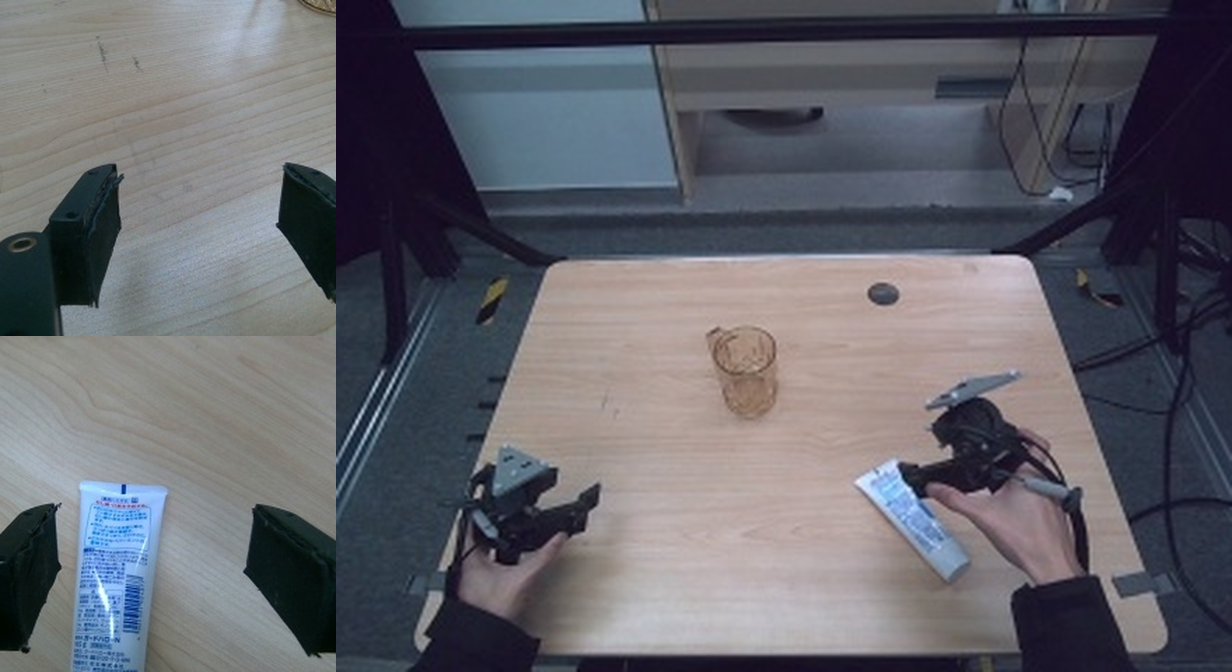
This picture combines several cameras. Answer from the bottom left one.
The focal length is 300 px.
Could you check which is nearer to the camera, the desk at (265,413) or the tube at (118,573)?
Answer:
tube
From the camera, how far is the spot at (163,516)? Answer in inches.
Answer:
8
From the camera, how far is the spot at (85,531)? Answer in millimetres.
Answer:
192
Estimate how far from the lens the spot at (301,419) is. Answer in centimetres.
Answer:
25
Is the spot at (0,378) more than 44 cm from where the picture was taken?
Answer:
No
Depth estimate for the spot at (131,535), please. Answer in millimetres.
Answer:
193
